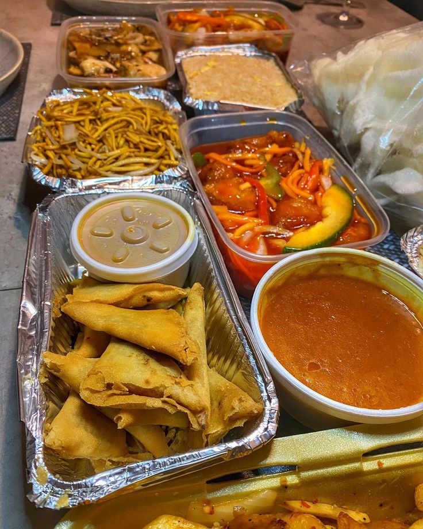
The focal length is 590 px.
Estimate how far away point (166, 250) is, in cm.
34.7
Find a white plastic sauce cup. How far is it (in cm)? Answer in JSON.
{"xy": [140, 273], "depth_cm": 33.0}
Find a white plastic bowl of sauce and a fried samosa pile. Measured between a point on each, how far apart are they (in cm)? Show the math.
White plastic bowl of sauce: at (134, 238), depth: about 35.0 cm
Fried samosa pile: at (140, 376), depth: about 27.7 cm
Offset in the image plane: about 6.9 cm
Depth offset = 35.0 - 27.7 = 7.3 cm
Distance = sqrt(offset in the image plane^2 + depth offset^2) = sqrt(6.9^2 + 7.3^2) = 10.0 cm
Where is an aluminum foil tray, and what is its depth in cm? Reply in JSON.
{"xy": [61, 331], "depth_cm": 32.3}
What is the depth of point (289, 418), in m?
0.324
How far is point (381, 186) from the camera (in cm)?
42.0
